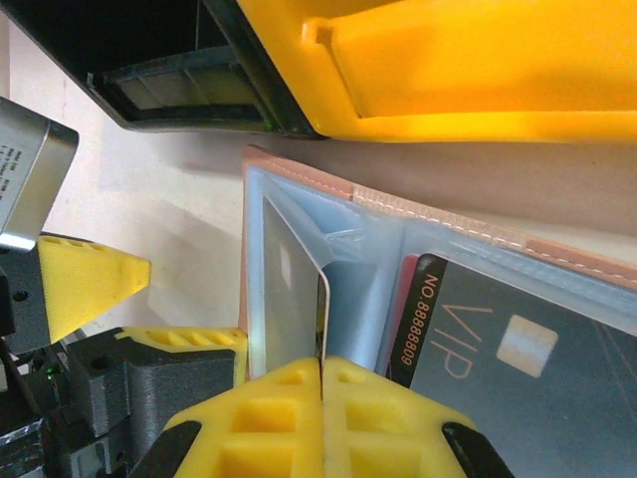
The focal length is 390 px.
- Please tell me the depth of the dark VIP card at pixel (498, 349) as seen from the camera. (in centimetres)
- Roughly 9.1 cm.
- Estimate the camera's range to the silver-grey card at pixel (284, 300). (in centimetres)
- Depth: 13.8 cm.
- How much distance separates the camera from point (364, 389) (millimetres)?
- Approximately 75 mm.
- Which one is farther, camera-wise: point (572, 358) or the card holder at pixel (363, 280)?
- The card holder at pixel (363, 280) is deeper.
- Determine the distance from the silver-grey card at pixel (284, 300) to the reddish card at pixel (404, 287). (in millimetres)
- Somewhere around 49 mm.
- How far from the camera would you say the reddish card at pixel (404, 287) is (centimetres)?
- I'd estimate 10.4 cm.
